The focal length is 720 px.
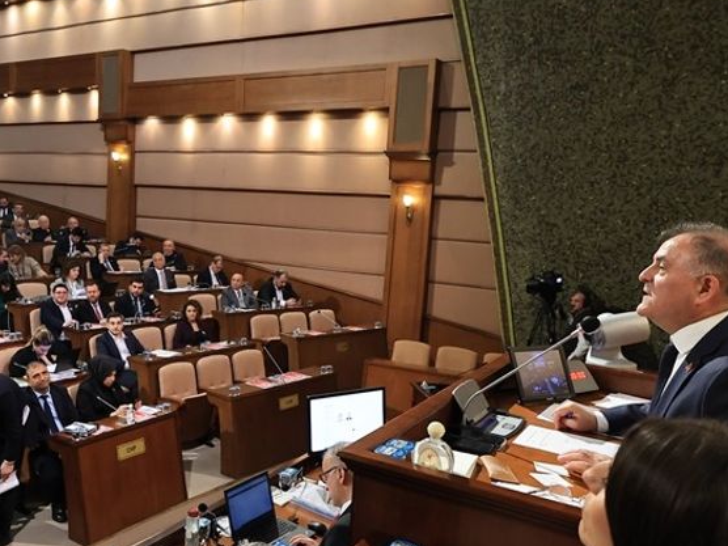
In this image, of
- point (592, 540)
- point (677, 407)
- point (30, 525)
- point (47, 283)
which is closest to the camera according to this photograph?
point (592, 540)

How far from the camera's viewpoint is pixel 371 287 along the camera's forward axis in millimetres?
10067

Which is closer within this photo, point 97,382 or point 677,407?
point 677,407

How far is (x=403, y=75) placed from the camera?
940 cm

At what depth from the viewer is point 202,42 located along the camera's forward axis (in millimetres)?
10816

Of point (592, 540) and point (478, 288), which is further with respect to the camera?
point (478, 288)

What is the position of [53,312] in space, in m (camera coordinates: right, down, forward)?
(-3.30, 0.41, 7.12)

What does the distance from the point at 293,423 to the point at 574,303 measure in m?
2.45

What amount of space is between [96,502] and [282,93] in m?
7.19

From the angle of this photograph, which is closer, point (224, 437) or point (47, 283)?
point (224, 437)

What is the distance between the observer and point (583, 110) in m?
6.08

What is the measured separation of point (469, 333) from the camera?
9.48 meters

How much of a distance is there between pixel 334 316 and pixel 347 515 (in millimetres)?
7574

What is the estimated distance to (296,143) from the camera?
10.3 meters

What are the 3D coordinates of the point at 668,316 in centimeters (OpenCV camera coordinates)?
(77, 12, 212)

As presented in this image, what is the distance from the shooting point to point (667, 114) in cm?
576

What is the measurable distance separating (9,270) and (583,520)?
8715 mm

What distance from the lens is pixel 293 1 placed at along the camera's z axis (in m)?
10.2

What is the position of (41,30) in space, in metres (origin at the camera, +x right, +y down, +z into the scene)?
(-5.91, -4.45, 12.34)

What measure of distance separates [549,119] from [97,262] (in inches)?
243

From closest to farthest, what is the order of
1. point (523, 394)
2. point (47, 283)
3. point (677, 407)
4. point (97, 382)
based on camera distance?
1. point (677, 407)
2. point (523, 394)
3. point (97, 382)
4. point (47, 283)

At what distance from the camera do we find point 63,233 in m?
10.7

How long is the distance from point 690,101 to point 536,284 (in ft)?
5.58
